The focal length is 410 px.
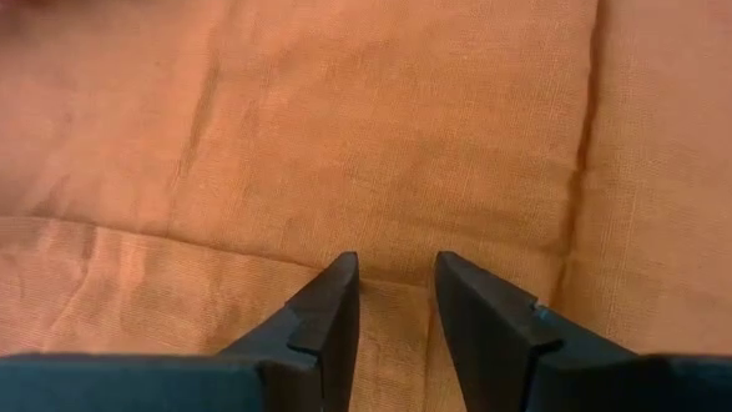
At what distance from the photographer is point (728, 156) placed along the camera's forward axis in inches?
3.73

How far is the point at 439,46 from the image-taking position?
0.362 feet

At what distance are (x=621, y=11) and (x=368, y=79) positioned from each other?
6.6 cm

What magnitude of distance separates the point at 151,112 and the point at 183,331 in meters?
0.07

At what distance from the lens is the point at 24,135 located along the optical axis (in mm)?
123

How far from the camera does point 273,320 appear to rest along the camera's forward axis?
0.07 m

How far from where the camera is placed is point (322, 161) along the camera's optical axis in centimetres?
11.0

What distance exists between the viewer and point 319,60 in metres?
0.11

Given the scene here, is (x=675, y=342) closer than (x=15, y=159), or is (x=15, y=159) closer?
(x=675, y=342)

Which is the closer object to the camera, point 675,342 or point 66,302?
point 675,342

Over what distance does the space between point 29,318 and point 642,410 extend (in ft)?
0.48

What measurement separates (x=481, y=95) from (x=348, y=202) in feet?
0.15

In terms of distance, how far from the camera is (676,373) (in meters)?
0.04

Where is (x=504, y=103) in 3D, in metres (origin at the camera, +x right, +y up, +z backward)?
(0.036, 0.027, -0.105)

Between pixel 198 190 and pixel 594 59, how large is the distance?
11.0 cm

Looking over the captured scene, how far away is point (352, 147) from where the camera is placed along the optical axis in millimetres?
109

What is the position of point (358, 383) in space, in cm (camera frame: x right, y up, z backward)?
(-0.2, -4.5, -10.1)

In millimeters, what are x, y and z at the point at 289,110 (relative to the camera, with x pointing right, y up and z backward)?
(-21, 27, -114)

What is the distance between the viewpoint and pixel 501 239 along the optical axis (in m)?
0.10

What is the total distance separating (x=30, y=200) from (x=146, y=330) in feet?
0.18
